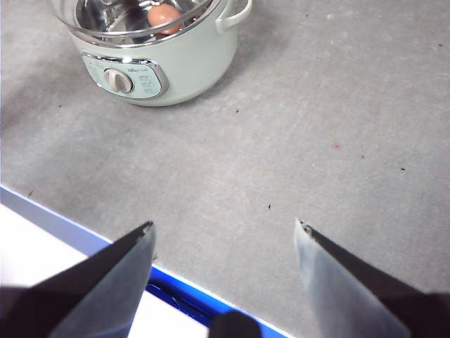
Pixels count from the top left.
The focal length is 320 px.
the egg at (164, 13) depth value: 485 mm.
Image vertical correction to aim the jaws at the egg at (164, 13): Up.
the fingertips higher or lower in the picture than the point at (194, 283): Higher.
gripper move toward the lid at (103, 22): Left by 184 mm / up by 101 mm / forward by 395 mm.
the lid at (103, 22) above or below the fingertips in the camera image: Above.
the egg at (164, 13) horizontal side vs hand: Left.
